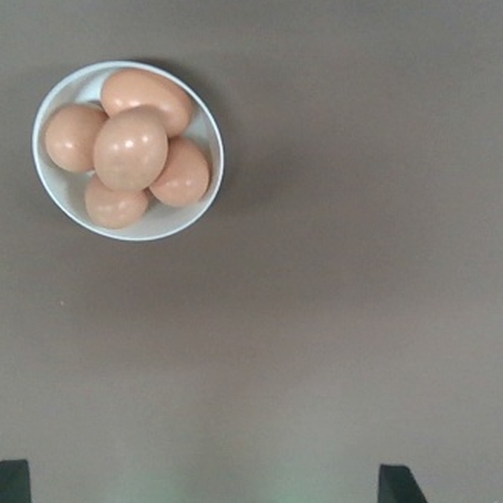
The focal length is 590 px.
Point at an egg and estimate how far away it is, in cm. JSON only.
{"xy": [130, 87], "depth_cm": 35.1}
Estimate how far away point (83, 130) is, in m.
0.362
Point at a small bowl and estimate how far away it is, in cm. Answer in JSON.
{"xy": [164, 220], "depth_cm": 40.6}
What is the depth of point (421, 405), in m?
0.557
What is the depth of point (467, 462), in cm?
60.3
